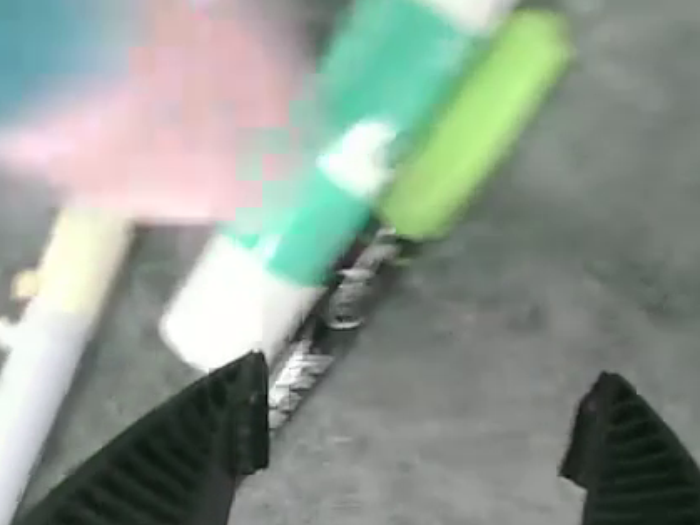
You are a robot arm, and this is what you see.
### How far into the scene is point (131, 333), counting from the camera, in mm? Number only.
142

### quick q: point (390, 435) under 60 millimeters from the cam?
no

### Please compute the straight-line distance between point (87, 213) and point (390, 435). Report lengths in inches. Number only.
2.8

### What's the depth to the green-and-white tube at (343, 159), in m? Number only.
0.117

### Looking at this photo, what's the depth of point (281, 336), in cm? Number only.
13.3

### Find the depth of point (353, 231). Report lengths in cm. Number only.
12.7

